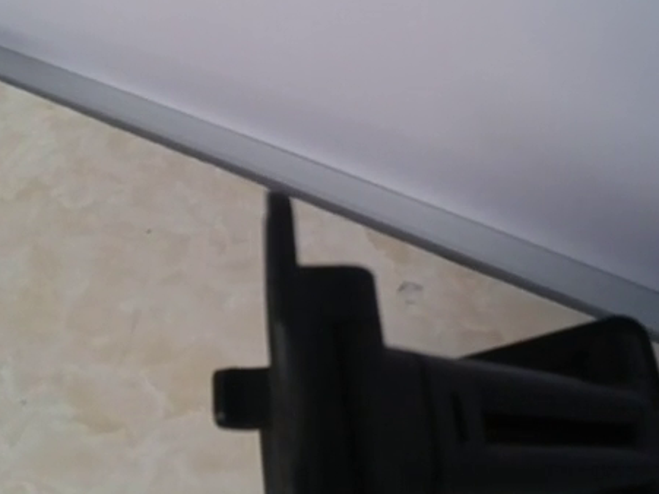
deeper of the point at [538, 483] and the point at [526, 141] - the point at [526, 141]
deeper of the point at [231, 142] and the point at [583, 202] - the point at [231, 142]
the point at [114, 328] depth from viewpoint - 31.6cm
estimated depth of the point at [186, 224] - 34.6cm
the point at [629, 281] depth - 31.9cm
